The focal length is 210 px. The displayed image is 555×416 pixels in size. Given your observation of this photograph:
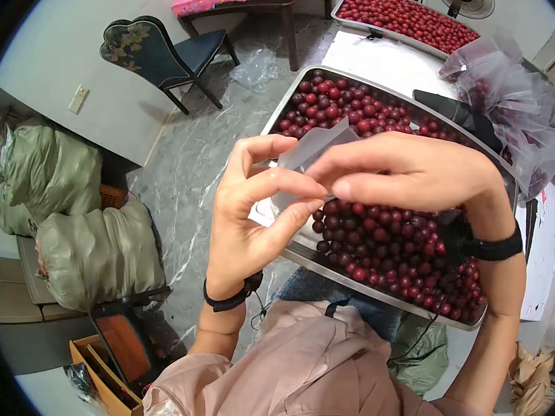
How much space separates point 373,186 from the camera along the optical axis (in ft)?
0.428

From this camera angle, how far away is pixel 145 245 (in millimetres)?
1213

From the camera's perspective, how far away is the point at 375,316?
1.520 feet

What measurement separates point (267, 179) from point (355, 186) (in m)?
0.061

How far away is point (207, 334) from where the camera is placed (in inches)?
11.17

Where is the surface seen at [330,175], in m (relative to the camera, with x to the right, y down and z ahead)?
(0.043, -0.026, 0.166)

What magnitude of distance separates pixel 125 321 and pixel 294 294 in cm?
102.6

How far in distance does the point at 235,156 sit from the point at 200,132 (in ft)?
4.983

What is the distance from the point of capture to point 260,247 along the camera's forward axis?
165 millimetres

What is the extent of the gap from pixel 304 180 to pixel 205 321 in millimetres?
273

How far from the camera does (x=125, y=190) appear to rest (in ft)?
4.941

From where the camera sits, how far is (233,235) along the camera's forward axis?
0.520ft

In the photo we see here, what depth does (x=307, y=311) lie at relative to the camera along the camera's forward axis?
18.49 inches

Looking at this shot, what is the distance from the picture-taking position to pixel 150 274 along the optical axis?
1.229m

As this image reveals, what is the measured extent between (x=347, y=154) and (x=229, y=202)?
0.304 ft

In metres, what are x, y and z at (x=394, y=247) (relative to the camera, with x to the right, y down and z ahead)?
(0.192, 0.066, 0.314)

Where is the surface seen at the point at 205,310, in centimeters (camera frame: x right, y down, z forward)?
(-11.1, 15.4, 28.3)
